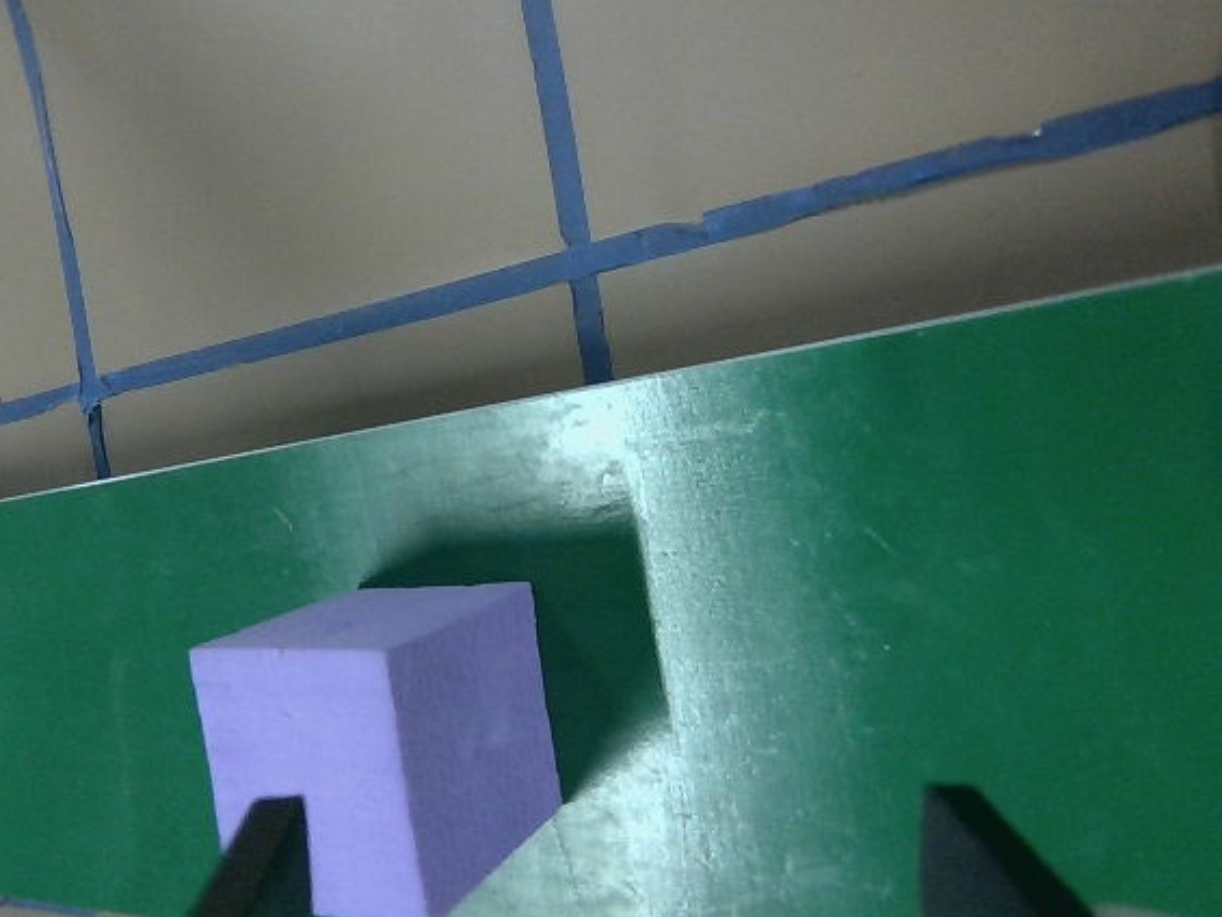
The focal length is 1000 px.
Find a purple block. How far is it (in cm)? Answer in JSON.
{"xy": [388, 708], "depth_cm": 20.8}
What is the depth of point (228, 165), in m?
0.38
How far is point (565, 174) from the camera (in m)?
0.31
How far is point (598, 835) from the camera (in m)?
0.25
